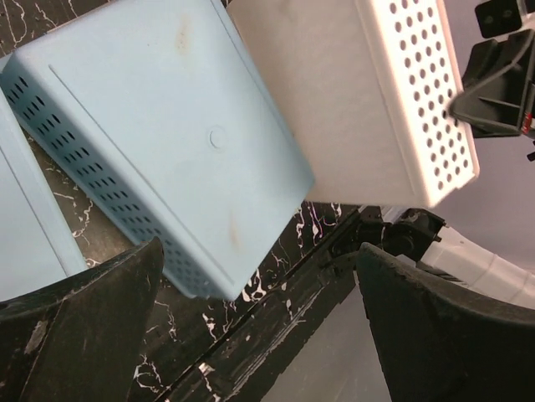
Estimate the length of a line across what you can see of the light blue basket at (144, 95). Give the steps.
True span ≈ 21.0 cm
Edges: (88, 194), (269, 96)
Span in pixels = √((269 - 88)² + (194 - 96)²) = 206 px
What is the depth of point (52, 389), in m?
0.07
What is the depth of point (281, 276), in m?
0.50
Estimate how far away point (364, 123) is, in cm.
31.7
